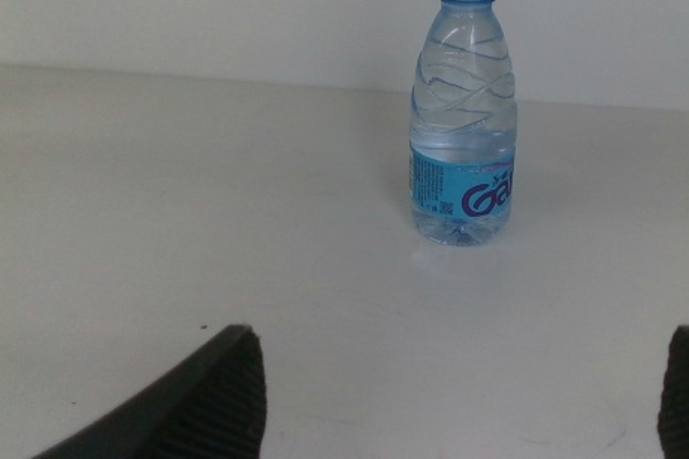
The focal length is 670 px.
(1) how far from the bottle at column 464, row 129 are the gripper tips right now
Solution: 27.3 centimetres
